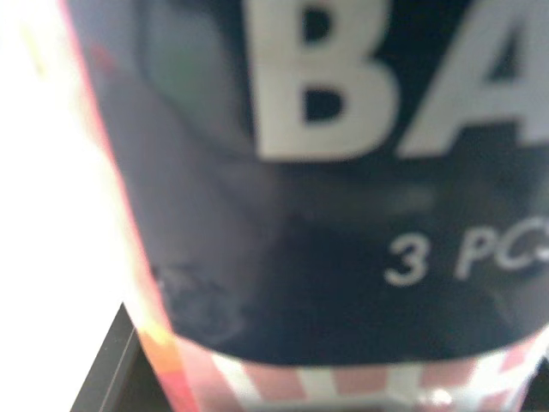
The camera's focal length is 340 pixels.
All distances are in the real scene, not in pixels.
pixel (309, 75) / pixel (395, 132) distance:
1.5 centimeters
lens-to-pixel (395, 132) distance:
4.7 centimeters
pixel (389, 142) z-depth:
4.8 centimeters
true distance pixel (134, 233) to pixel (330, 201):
3.7 centimeters
